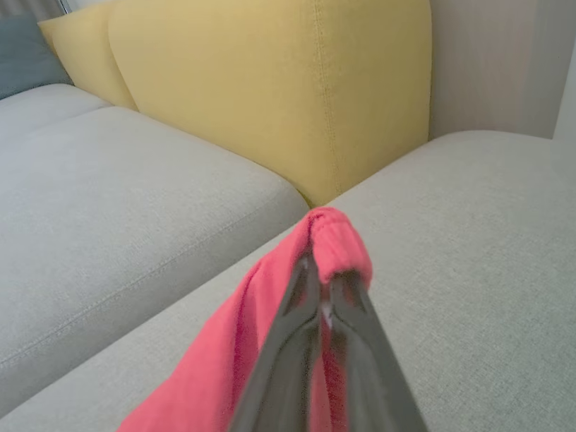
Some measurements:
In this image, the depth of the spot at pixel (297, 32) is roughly 521 mm.
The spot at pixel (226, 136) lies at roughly 846 mm from the camera.
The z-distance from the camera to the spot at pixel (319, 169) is 638 mm.
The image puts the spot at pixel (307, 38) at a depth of 516 mm.
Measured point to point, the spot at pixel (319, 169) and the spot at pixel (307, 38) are 216 mm apart.
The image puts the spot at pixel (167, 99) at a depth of 1062 mm.
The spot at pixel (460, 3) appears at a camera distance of 594 mm.
